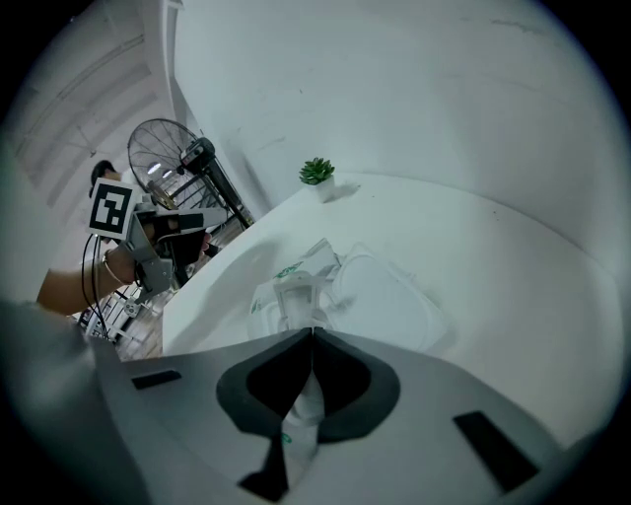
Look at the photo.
Measured from the camera, the closer of the surface at (412, 185) and the surface at (194, 333) is the surface at (194, 333).
The surface at (197, 197) lies at a distance from the surface at (415, 254) of about 125.4 in.
In the comparison between the surface at (411, 168) and the surface at (415, 254), the closer to the camera is the surface at (415, 254).
Looking at the surface at (426, 279) and the surface at (197, 197), the one further back is the surface at (197, 197).
Relative to the camera, the surface at (372, 362) sits at a depth of 2.5 in.
The distance of the surface at (412, 185) from the surface at (411, 168) is about 1.7 in.
The direct distance between the surface at (426, 279) and the surface at (194, 333) works out to 13.0 in.
